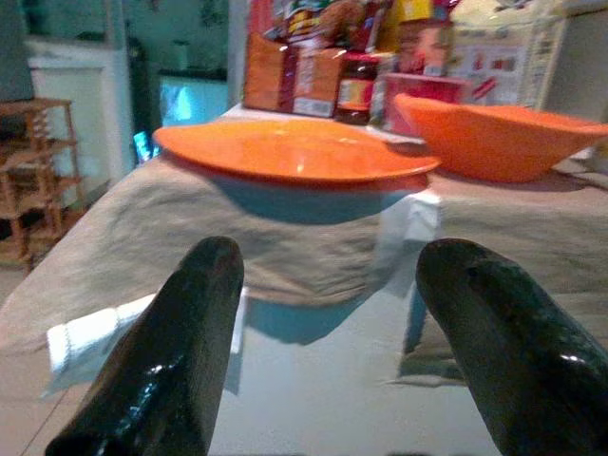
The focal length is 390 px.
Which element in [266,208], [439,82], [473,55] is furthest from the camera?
[473,55]

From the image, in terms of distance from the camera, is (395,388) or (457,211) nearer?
(457,211)

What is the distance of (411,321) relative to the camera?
352 millimetres

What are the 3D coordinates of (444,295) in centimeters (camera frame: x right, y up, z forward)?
(3.2, -1.7, 9.0)

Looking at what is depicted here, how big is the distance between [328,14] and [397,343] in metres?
0.523

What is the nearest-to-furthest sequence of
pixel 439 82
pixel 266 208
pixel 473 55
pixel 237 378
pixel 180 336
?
pixel 180 336 < pixel 266 208 < pixel 237 378 < pixel 439 82 < pixel 473 55

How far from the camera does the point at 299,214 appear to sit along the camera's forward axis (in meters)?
0.280

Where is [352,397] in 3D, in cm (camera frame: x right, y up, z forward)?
(4.8, -17.6, 39.2)

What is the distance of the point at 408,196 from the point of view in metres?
0.287

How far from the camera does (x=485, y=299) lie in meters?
0.072

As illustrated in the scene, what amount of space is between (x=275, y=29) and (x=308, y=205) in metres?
0.500

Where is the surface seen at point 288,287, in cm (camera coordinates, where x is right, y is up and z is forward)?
(-1.4, -5.0, 30.7)

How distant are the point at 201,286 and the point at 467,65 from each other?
67.2 cm

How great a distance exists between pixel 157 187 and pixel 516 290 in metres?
0.253

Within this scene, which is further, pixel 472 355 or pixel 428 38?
pixel 428 38

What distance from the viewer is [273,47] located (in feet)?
2.096

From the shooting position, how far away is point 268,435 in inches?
16.22

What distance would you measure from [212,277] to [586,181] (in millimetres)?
421

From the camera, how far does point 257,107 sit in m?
0.681

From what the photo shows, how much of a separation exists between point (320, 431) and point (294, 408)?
1.73 inches

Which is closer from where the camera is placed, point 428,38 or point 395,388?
point 395,388

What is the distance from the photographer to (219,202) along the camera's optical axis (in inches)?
10.98

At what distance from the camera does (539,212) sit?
293mm
